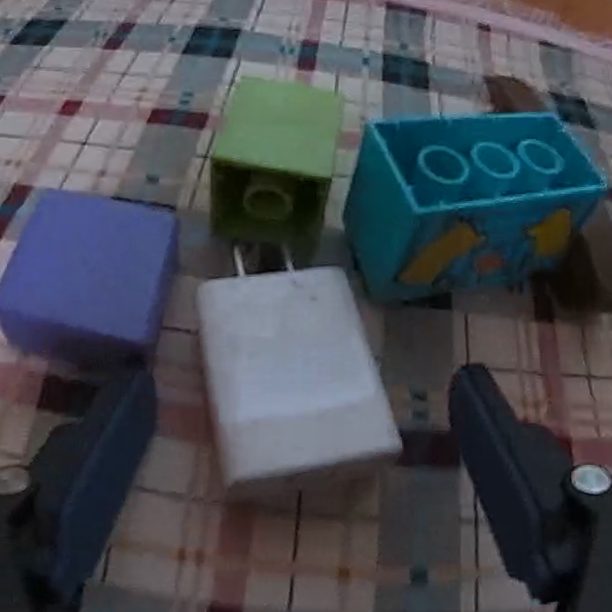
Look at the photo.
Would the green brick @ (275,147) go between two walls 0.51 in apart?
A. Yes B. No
B.
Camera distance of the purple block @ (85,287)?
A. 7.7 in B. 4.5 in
B.
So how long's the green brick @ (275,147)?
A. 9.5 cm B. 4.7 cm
B.
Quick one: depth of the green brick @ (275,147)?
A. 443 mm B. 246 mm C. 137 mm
C.
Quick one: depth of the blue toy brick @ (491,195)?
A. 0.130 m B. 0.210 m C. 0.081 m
A.
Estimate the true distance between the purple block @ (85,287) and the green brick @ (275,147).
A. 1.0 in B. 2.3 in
B.
